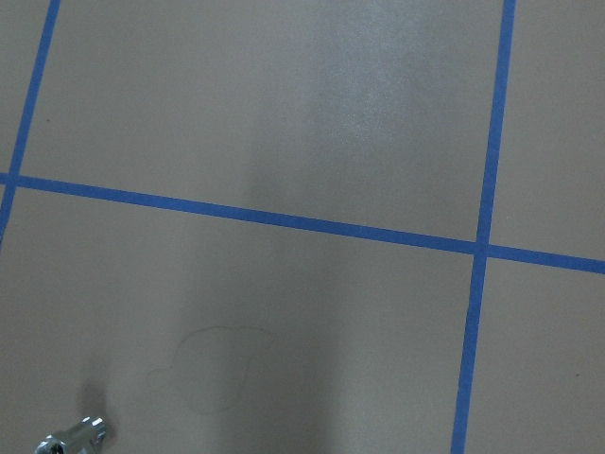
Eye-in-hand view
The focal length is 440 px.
Range to point x=95, y=283 (cm)? Tell me briefly. Approximately 36.8 centimetres.
From this vantage point, how far off is point x=31, y=249 (cm)? Tell me briefly. 37.5 centimetres, roughly.
Is point x=521, y=185 more than 90 centimetres from where the picture was taken? no
How far from the camera would you say point x=254, y=180 is (cm)? Answer in a sentence. It's about 36.8 centimetres away.
Give the depth of point x=233, y=209 relative to the camera. Answer in cm. Tell me briefly. Close to 36.7 centimetres.
Tell me how far into the scene point x=28, y=96 sits, measured from the camera. Answer in cm. Answer in a sentence. It's about 39.0 centimetres away.
